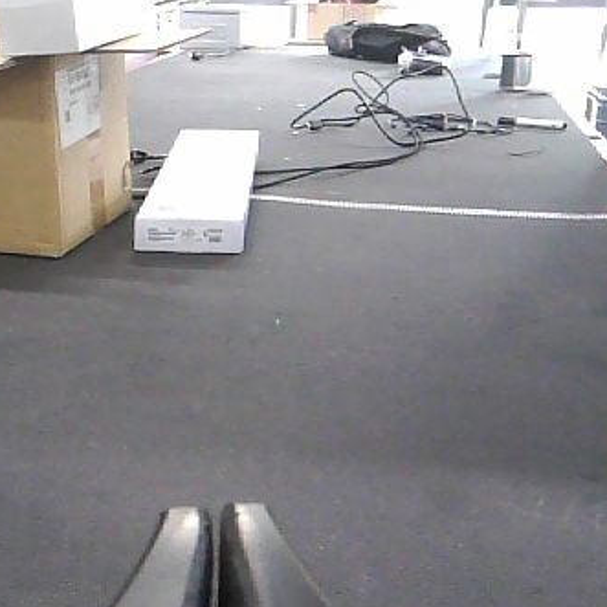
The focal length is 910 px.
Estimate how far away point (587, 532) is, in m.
0.612
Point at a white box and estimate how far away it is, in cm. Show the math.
Location: (191, 211)
Opposite edges: (149, 191), (250, 191)
Span in pixels = 250 − 149 = 101 px
True span ≈ 13.7 cm
Distance from the camera = focal length × true span / span in pixels = 910 × 13.7 / 101 = 123.4 cm
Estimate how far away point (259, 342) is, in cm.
90.1
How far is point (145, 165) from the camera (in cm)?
159.5
